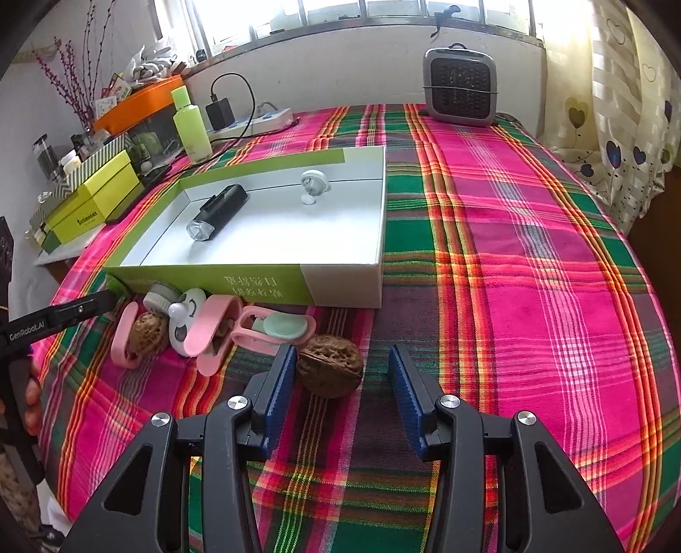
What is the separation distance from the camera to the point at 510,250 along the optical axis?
0.525 ft

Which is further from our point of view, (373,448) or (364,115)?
(364,115)

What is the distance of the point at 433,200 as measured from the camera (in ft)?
0.673

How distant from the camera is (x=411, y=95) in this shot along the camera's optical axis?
0.511 meters

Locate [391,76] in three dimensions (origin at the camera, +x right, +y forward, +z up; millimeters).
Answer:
(118, 486, 470)

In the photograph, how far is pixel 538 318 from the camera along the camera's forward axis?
124mm

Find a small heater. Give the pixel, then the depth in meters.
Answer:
[459,92], 0.308 meters

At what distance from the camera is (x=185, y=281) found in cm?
15.7

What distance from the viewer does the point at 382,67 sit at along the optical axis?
473 millimetres

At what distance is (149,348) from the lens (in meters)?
0.136

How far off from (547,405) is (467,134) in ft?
1.206

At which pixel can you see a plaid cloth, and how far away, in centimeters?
[516,254], 15.7 centimeters

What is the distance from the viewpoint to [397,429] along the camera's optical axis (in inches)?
4.07

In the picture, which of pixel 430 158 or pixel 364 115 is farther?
pixel 364 115

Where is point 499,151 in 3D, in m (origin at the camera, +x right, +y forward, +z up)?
(0.205, 0.273, 0.164)

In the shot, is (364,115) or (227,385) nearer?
(227,385)

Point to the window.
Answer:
(343, 12)

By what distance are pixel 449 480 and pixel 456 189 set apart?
0.749 feet

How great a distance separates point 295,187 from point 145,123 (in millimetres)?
564

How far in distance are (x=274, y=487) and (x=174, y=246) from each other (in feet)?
0.757
